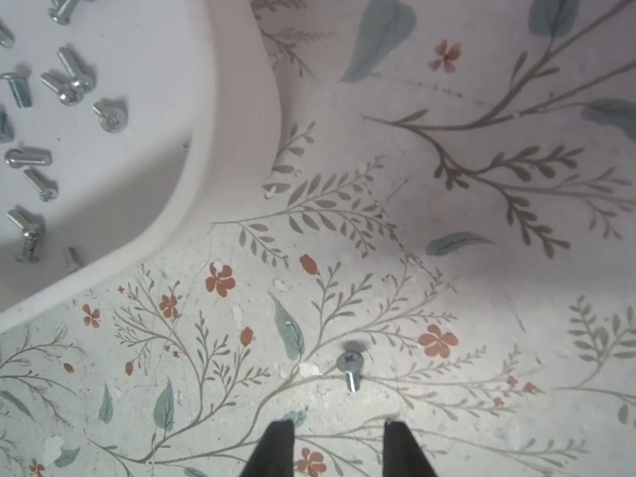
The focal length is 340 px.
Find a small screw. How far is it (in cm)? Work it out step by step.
Position in the image: (48, 194)
Opposite edges: (24, 170), (53, 199)
Apparent size = √((53 − 24)² + (199 − 170)²) = 41 px
Actual size ≈ 2.4 cm
Depth = focal length × actual size / apparent size = 340 × 2.4 / 41 = 19.9 cm
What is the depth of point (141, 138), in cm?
16.8
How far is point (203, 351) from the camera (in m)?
0.181
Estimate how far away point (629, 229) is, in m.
0.117
